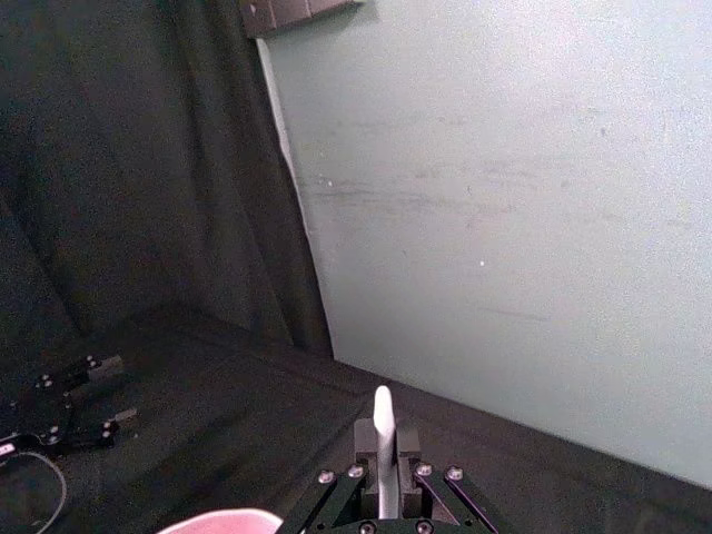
Prompt: Need depth of pixel 53,425 from the camera.
[a] 402 millimetres
[b] 571 millimetres
Response: [a]

Prompt: Using depth, how far is pixel 53,425 from pixel 318,269?
[a] 198 millimetres
[b] 681 millimetres
[c] 451 millimetres
[d] 299 millimetres
Response: [b]

Prompt: How far away does pixel 385,356 sit from the point where this was shot?
[a] 580 millimetres
[b] 1012 millimetres
[c] 1766 millimetres
[d] 3082 millimetres
Response: [b]

Prompt: Need depth of pixel 593,203 from the camera.
[a] 339 millimetres
[b] 188 millimetres
[c] 612 millimetres
[d] 104 millimetres
Response: [c]

Prompt: What depth does the camera see pixel 566,290 at?
[a] 375 millimetres
[b] 1256 millimetres
[c] 205 millimetres
[d] 687 millimetres
Response: [d]

